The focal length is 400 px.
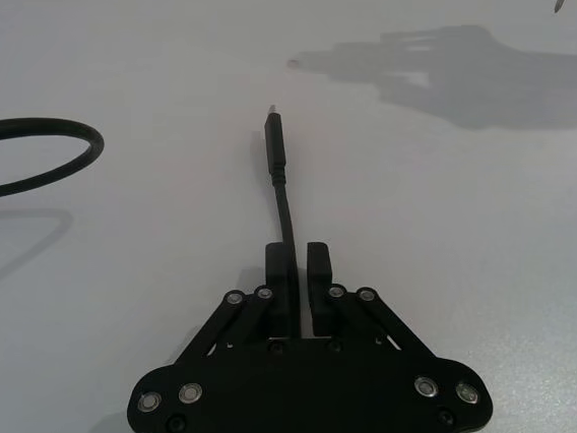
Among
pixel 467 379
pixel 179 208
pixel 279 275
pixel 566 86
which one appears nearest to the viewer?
pixel 467 379

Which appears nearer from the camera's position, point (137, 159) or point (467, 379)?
point (467, 379)

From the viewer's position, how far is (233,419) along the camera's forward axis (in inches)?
3.66

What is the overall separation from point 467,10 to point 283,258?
9.98 inches

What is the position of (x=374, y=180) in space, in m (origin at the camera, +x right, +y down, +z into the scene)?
(0.043, -0.018, 0.204)

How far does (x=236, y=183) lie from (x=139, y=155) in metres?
0.057

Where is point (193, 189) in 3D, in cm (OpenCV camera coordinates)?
(-4.8, -1.4, 20.1)

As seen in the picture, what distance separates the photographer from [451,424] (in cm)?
9.2

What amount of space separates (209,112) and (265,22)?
0.099 m

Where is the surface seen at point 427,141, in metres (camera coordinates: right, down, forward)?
(0.076, -0.041, 0.220)

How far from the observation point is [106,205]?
195 millimetres

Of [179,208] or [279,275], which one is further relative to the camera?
[179,208]

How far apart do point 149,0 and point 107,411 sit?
28.8 centimetres

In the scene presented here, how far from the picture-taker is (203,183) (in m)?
0.204

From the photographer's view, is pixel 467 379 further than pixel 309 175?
No

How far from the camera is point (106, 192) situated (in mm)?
199

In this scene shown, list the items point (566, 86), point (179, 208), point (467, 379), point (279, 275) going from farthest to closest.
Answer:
point (566, 86) > point (179, 208) > point (279, 275) > point (467, 379)

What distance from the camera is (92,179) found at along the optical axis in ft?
0.666

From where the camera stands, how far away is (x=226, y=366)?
0.346 feet

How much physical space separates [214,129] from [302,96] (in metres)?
0.057

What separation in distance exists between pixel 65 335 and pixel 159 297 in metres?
0.040

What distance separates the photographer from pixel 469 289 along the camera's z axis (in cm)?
17.1

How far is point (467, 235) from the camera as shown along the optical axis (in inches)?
7.35
